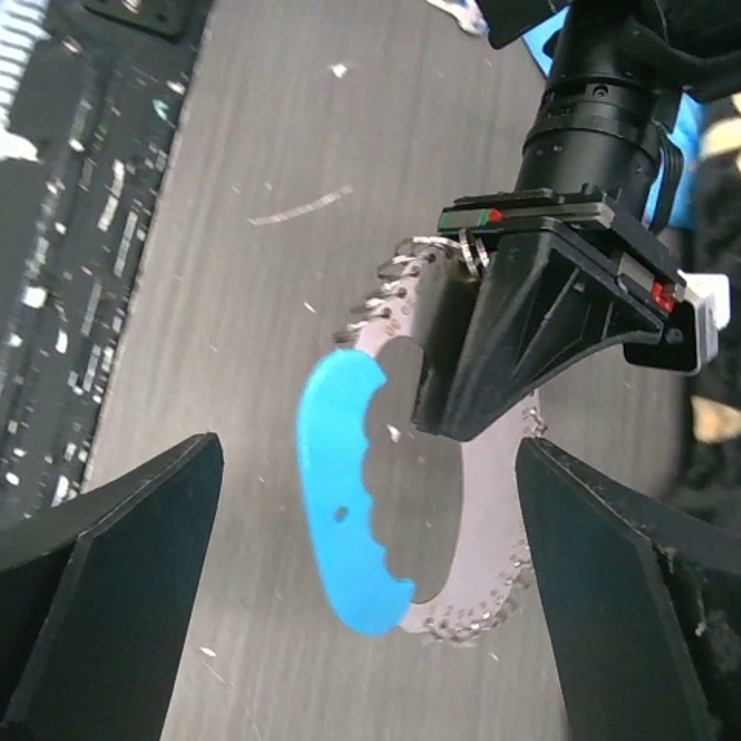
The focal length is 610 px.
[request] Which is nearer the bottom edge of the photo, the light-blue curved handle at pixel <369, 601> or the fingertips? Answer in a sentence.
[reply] The light-blue curved handle at pixel <369, 601> is closer to the bottom edge than the fingertips.
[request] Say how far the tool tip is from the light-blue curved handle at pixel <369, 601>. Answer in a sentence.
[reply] The gap from the gripper tips to the light-blue curved handle at pixel <369, 601> is around 10.5 cm.
